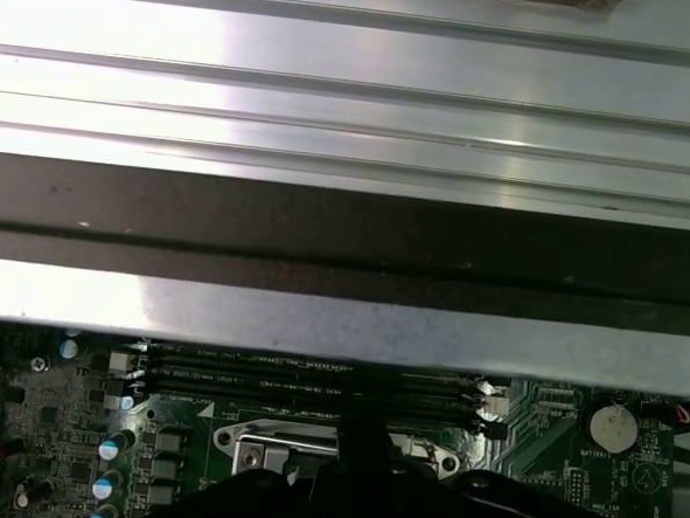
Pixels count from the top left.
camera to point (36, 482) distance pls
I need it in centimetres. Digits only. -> 18.6
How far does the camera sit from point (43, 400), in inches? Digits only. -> 7.5
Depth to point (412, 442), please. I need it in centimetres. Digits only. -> 19.4
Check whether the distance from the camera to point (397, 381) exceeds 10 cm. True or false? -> True
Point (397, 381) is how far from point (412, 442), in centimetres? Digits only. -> 2.6
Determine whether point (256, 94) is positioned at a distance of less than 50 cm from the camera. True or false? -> True
